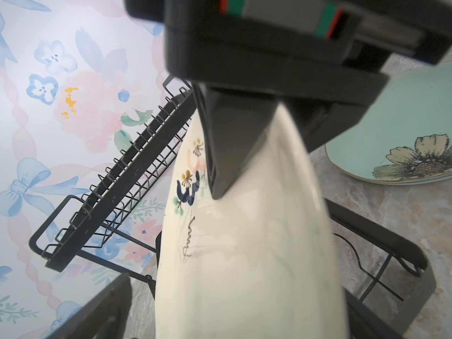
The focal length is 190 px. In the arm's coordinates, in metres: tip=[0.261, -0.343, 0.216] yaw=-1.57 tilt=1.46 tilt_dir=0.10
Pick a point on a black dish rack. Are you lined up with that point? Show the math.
Black dish rack: pixel (112, 199)
Going straight down, the gripper lands: below the image
Offset right in the image ≈ -0.121 m
Offset up in the image ≈ 0.109 m
Image right, in the arm's axes = (cos(yaw), sin(yaw)) = (cos(-1.57), sin(-1.57)) = (0.001, -1.000)
Image up, in the arm's axes = (-sin(yaw), cos(yaw)) = (1.000, 0.001)
Move = offset right × image right + offset up × image up = -0.121 × (0.001, -1.000) + 0.109 × (1.000, 0.001) = (0.109, 0.121) m
Goal = tip + move = (0.261, -0.343) + (0.109, 0.121) = (0.370, -0.222) m
Distance to move = √(0.109² + 0.121²) = 0.163 m
Lined up (within 0.02 m)? 0.163 ≥ 0.02, so no
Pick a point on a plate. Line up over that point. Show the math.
Plate: pixel (425, 136)
Going straight down, the gripper lands: below the image
Offset right in the image ≈ 0.192 m
Offset up in the image ≈ 0.174 m
Image right, in the arm's axes = (cos(yaw), sin(yaw)) = (cos(-1.57), sin(-1.57)) = (0.001, -1.000)
Image up, in the arm's axes = (-sin(yaw), cos(yaw)) = (1.000, 0.001)
Move = offset right × image right + offset up × image up = 0.192 × (0.001, -1.000) + 0.174 × (1.000, 0.001) = (0.174, -0.192) m
Goal = tip + move = (0.261, -0.343) + (0.174, -0.192) = (0.435, -0.535) m
Distance to move = √(0.174² + (-0.192)²) = 0.259 m
Lined up before moving (within 0.02 m)? 0.259 ≥ 0.02, so no
